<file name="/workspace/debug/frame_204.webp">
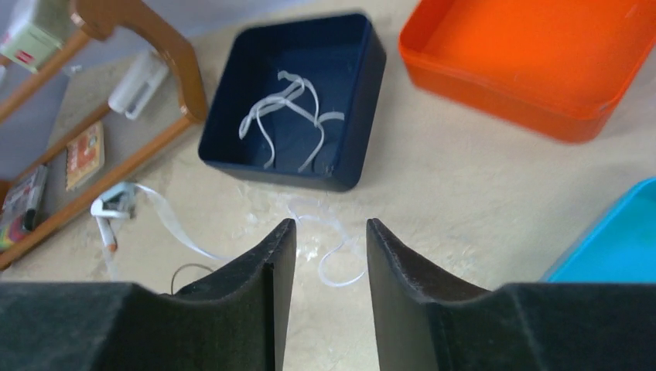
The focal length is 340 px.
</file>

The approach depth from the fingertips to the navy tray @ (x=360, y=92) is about 200 mm.
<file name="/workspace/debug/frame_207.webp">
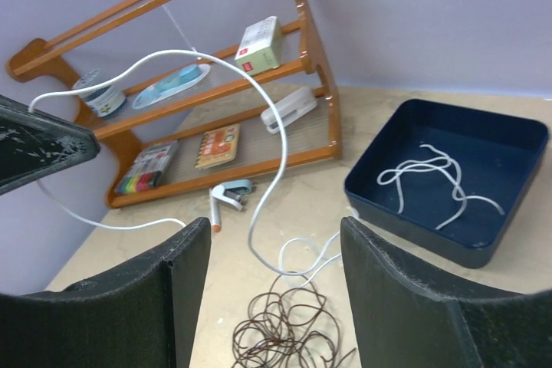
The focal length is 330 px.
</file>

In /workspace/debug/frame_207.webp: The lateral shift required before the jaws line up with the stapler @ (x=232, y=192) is 77 mm left.
